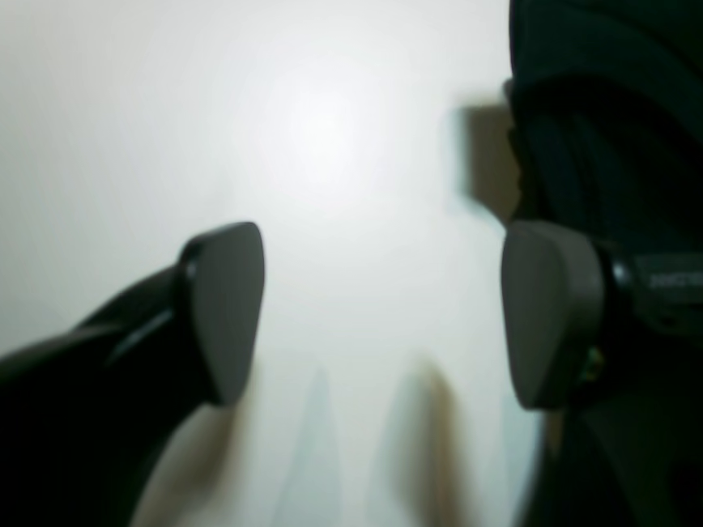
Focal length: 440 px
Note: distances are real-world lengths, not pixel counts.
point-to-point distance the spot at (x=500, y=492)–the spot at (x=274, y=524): 8.4 cm
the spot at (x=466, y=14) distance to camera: 20.1 cm
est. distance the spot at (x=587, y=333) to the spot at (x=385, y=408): 10.7 cm
